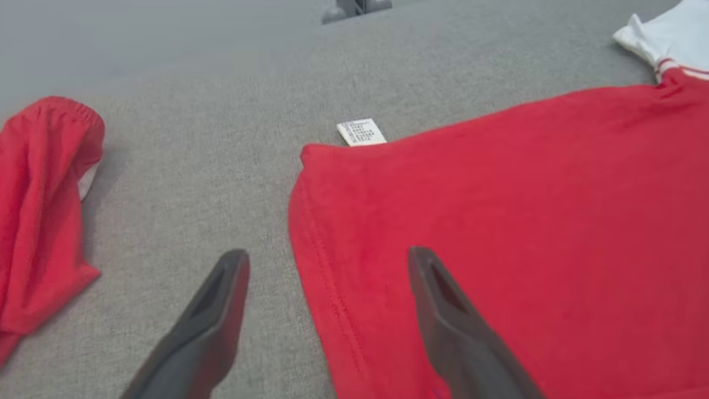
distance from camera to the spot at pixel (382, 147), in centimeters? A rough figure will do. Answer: Along the camera's viewing axis, the spot at pixel (382, 147) is 25 centimeters out.
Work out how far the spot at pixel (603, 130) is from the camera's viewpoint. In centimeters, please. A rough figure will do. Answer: The z-distance from the camera to the spot at pixel (603, 130) is 25 centimeters.
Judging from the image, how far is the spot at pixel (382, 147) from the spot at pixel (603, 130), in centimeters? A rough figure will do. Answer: In the real scene, the spot at pixel (382, 147) and the spot at pixel (603, 130) are separated by 13 centimeters, point to point.
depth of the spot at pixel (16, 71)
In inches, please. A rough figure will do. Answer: Seen from the camera, the spot at pixel (16, 71) lies at a depth of 23 inches.
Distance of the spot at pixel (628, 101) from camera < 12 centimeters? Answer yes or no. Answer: no
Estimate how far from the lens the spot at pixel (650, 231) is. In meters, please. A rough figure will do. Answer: The spot at pixel (650, 231) appears at a camera distance of 0.20 meters.
